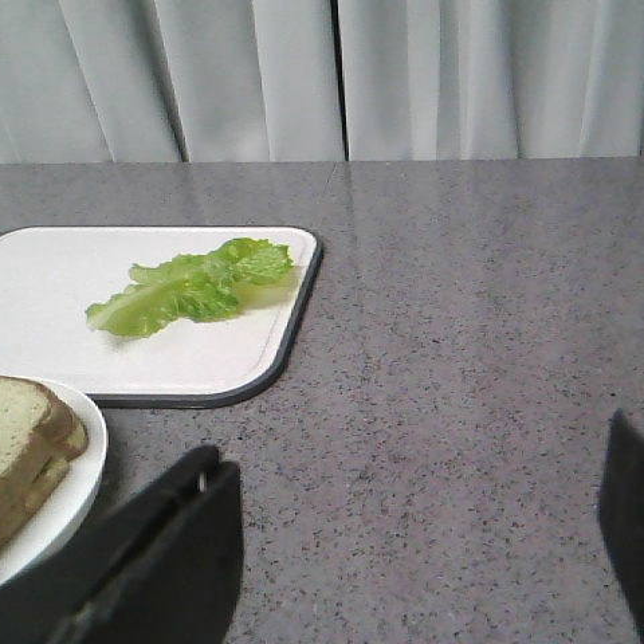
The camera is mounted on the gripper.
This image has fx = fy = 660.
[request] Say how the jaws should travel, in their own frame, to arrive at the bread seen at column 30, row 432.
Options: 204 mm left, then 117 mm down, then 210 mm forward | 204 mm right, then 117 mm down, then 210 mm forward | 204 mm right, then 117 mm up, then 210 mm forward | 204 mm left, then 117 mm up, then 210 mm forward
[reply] 204 mm left, then 117 mm down, then 210 mm forward
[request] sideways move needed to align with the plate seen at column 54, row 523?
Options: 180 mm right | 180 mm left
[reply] 180 mm left
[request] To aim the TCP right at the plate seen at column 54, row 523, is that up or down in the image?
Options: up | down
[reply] down
